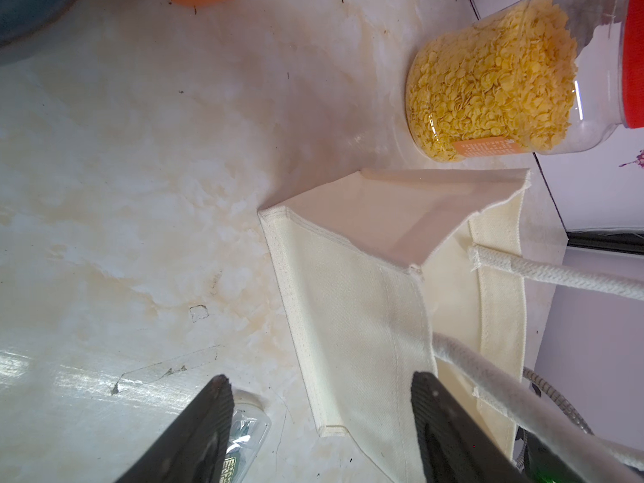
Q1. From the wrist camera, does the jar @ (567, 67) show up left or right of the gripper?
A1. Easy: right.

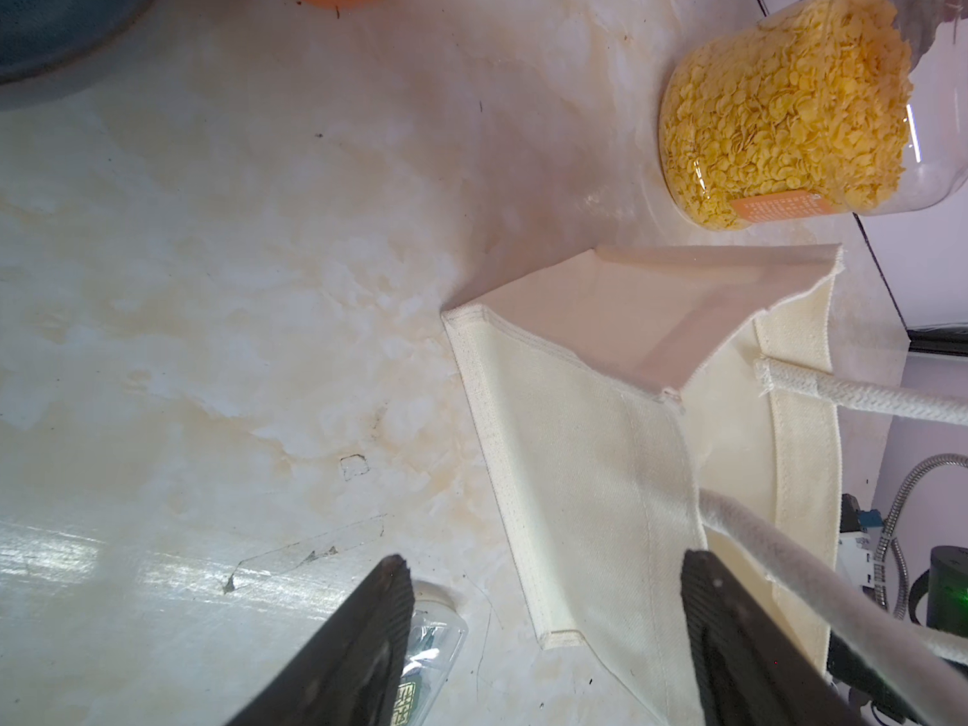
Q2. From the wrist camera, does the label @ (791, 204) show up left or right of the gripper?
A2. Easy: right.

